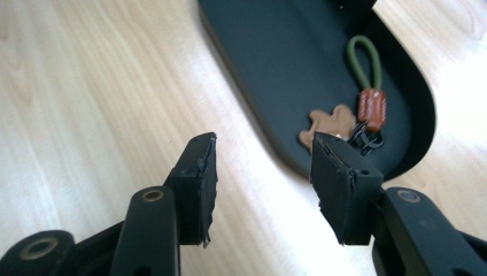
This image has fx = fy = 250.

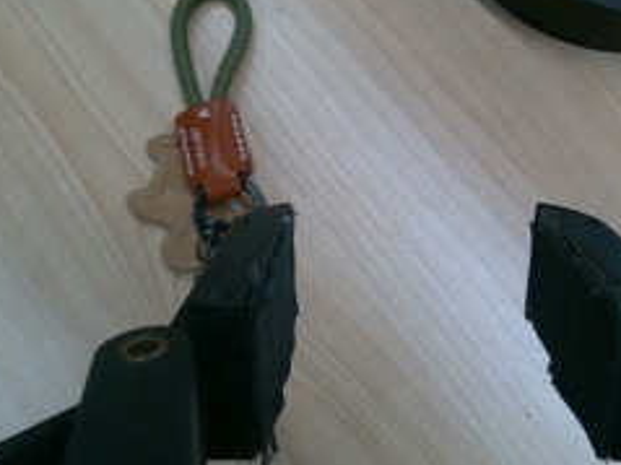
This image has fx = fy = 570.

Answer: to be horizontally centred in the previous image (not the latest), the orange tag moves left.
